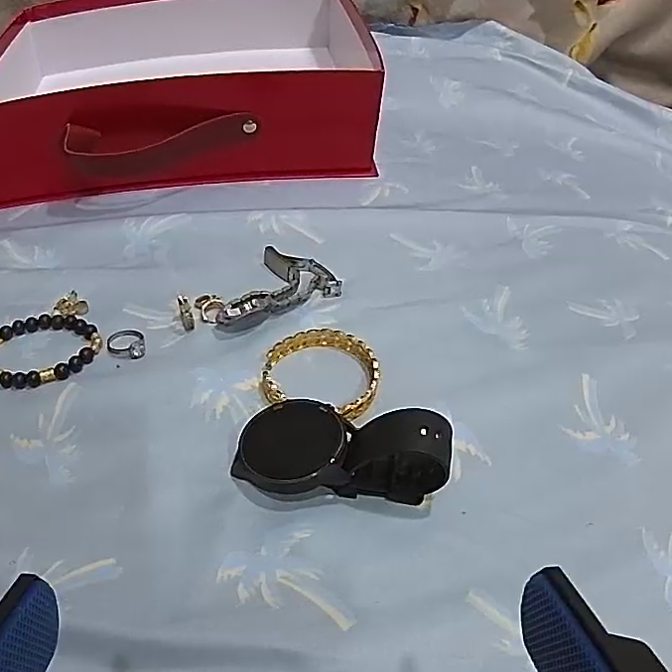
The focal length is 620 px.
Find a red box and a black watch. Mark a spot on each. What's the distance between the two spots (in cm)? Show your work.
Red box: pixel (224, 76), depth ≈ 37.4 cm
Black watch: pixel (296, 449), depth ≈ 25.1 cm
Difference in the image plane ≈ 24.9 cm
Depth difference = 37.4 - 25.1 = 12.3 cm
Distance = √(difference in the image plane² + depth difference²) = √(24.9² + 12.3²) = 27.8 cm
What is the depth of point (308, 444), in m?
0.252
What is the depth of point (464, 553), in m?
0.236
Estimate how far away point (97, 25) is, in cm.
52.4
